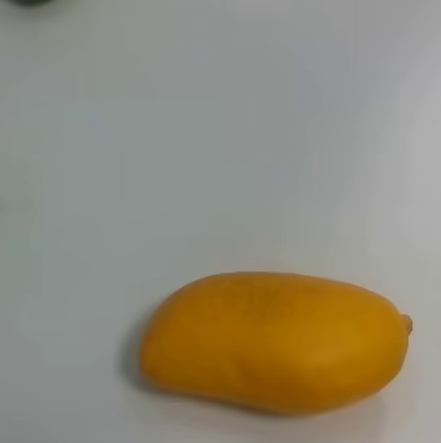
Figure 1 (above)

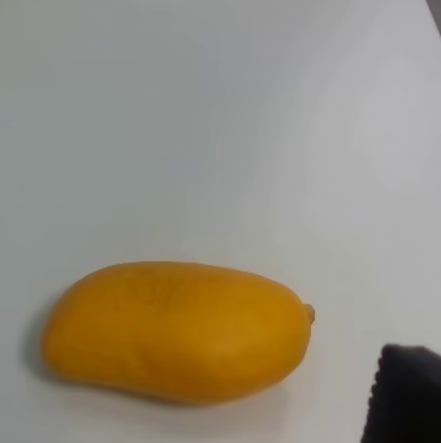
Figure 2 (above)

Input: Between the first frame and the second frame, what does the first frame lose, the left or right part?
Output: right
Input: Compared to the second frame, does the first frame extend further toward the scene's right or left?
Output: left
